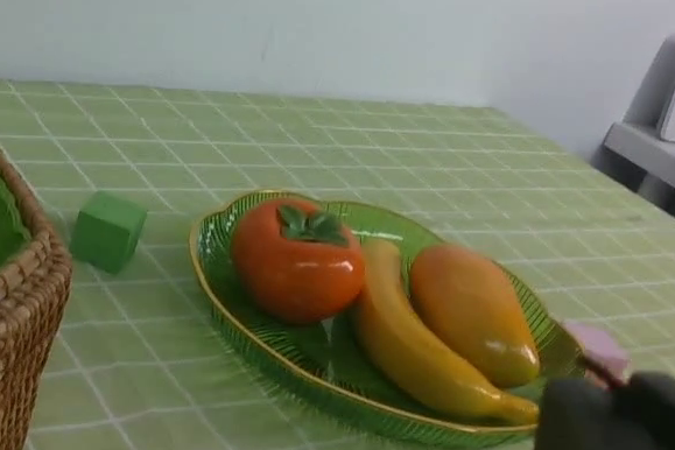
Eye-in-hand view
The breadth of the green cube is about 36 millimeters.
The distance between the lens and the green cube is 599 millimeters.
